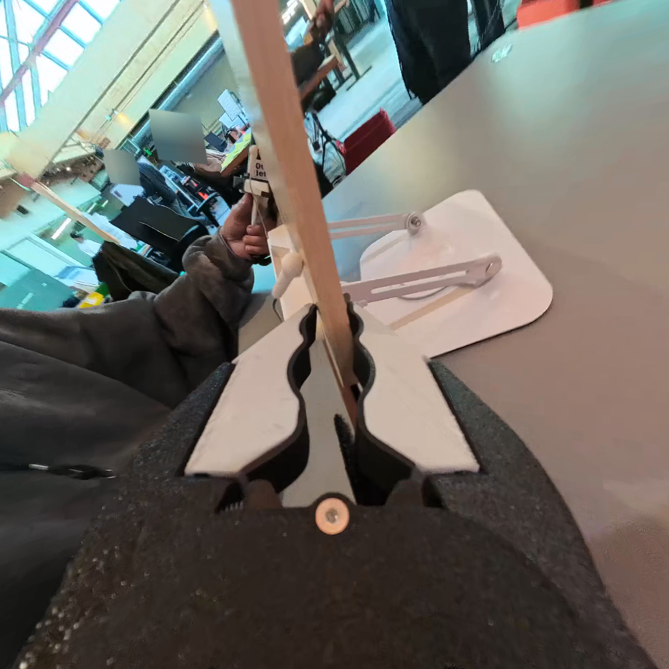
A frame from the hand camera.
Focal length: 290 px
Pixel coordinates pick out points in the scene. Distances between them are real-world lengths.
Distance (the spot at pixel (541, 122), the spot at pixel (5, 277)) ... 6.81 metres
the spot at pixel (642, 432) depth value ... 0.15 metres
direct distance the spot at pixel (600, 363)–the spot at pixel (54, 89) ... 7.67 metres
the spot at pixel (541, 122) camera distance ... 0.35 metres
